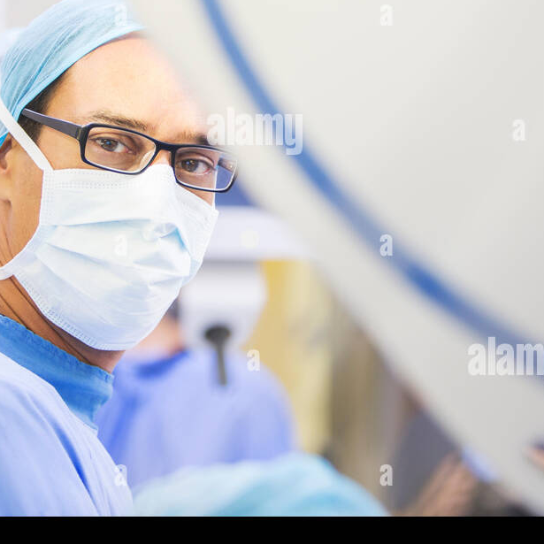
depth from camera for the blue surgical cap at (52,55)
Answer in cm. Leave out the unit. -> 77.1
What's the camera's distance to the white surgical mask at (106,247)? Answer in cm. Leave out the unit. -> 75.0
